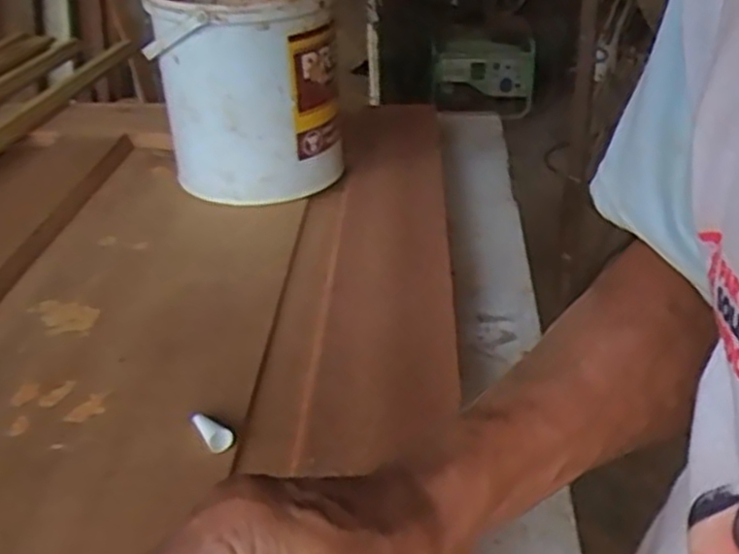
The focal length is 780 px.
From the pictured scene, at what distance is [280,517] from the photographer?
283 mm

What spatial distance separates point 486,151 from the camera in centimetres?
92.6

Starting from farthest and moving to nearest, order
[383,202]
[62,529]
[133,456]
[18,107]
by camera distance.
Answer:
[18,107], [383,202], [133,456], [62,529]

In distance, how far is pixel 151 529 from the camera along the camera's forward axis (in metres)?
0.42

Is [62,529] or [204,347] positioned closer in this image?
[62,529]

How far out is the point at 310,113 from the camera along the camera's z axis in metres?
0.74

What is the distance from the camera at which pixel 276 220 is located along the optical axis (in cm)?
74.6

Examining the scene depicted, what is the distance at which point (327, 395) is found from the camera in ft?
1.65

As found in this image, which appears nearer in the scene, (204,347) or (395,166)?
(204,347)

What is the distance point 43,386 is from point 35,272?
0.16m

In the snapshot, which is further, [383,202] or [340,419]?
[383,202]

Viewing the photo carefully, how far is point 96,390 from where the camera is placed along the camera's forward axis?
52.2 cm

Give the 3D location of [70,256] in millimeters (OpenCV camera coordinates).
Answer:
(-253, -18, 674)

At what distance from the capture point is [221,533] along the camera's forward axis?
27.9cm

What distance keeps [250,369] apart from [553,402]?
0.25m

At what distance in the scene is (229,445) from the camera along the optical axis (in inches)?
18.58

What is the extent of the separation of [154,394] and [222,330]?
0.282ft

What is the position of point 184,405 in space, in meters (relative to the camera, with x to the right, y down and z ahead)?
(-0.117, 0.081, 0.501)

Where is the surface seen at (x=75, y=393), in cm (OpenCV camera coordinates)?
(-19.2, 7.6, 52.0)

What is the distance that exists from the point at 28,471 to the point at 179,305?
7.05 inches

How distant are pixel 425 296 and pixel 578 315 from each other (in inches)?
8.96

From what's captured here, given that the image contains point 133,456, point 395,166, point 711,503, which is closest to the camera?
point 711,503

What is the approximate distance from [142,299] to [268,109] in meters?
0.22
